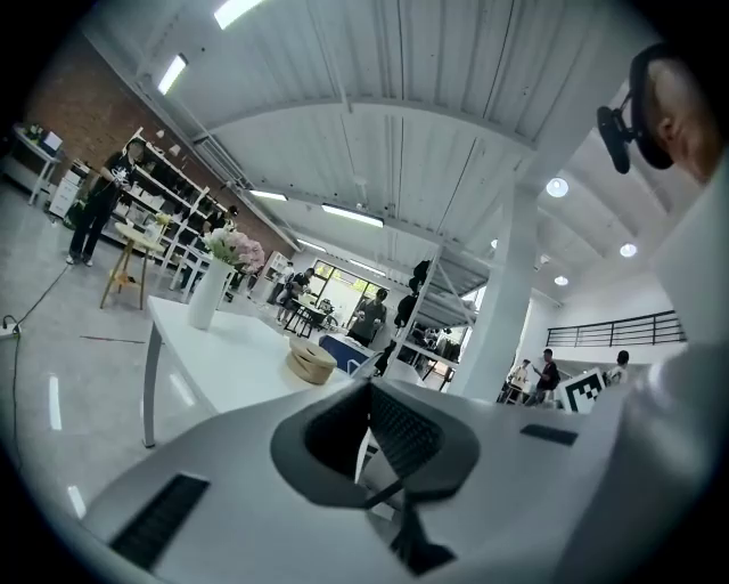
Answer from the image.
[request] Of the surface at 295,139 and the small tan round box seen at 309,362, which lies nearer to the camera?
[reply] small tan round box seen at 309,362
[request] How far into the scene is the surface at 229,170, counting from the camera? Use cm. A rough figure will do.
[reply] 293
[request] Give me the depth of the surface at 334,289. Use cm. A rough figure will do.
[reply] 463
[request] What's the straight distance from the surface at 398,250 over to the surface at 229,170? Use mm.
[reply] 4558
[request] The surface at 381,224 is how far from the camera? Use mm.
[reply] 2636
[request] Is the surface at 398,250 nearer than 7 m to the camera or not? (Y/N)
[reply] Y
